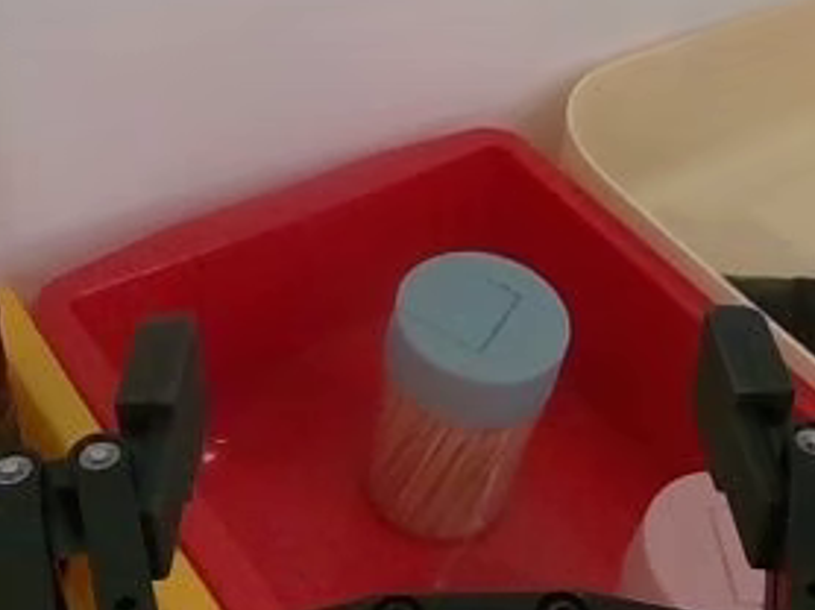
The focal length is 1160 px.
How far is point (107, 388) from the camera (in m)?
0.31
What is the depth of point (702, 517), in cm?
28.9
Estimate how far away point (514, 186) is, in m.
0.41
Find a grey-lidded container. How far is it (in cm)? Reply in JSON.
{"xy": [479, 335], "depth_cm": 32.2}
